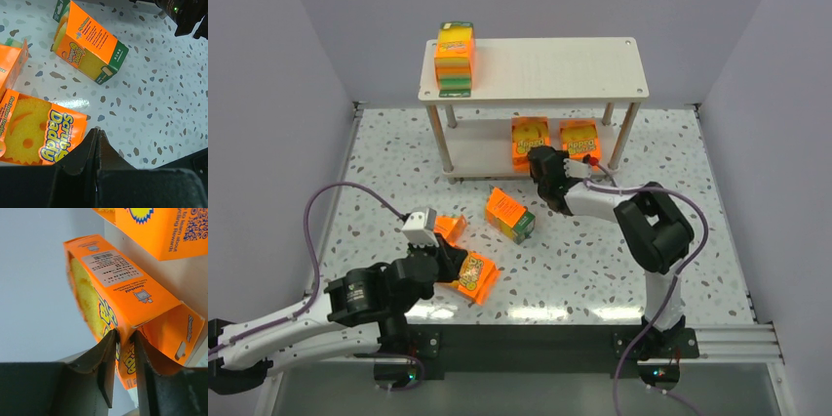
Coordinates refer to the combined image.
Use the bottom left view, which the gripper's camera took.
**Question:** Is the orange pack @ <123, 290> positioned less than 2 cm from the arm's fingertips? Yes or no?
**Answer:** no

